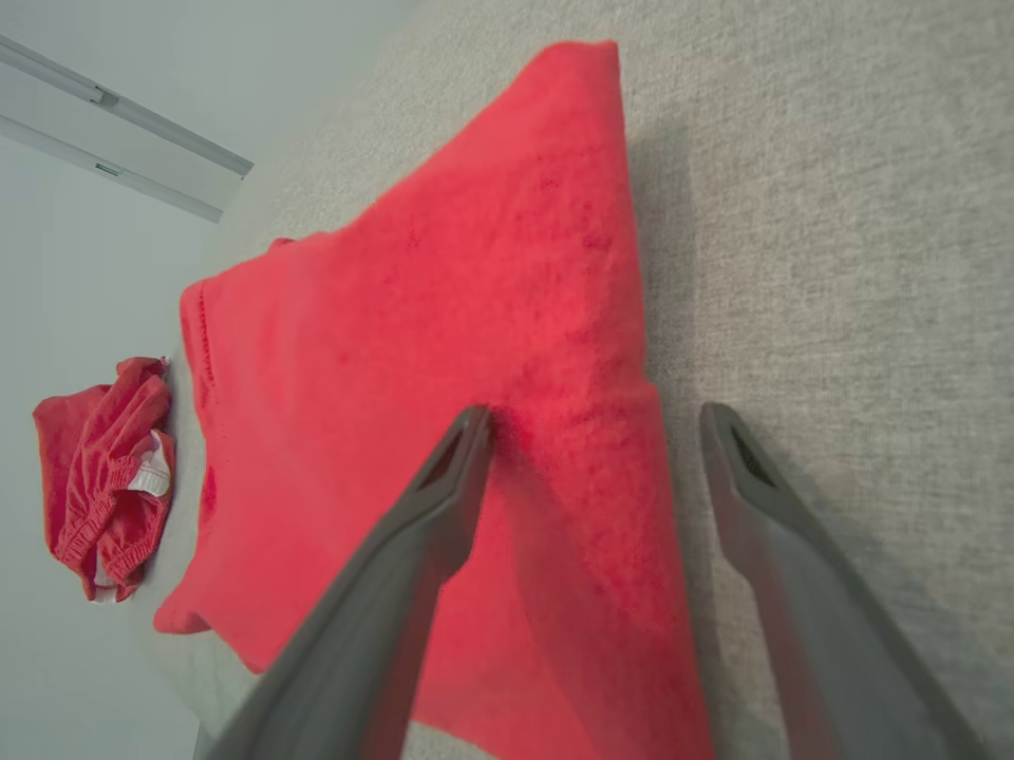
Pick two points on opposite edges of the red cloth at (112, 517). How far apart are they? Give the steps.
Real size ~ 19.2 cm
Endpoints: (99, 385), (121, 600)
Size in pixels = sqrt((121 - 99)**2 + (600 - 385)**2) = 216 px
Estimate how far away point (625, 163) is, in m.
0.11
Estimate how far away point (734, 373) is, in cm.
11.3
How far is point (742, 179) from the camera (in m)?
0.12
